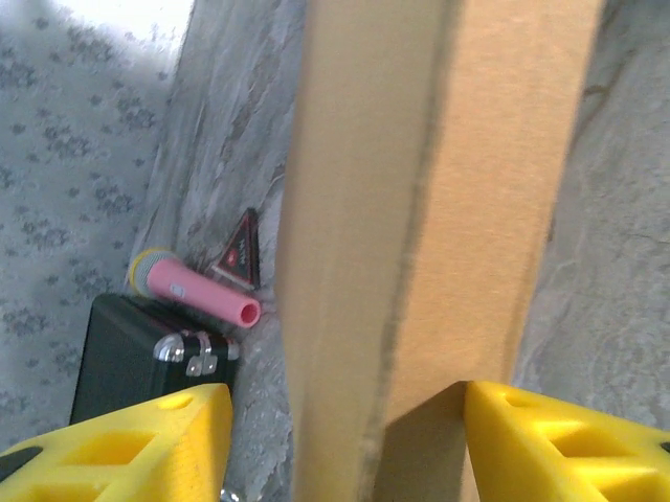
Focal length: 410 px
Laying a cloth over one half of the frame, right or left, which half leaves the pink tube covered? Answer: left
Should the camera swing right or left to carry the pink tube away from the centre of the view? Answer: right
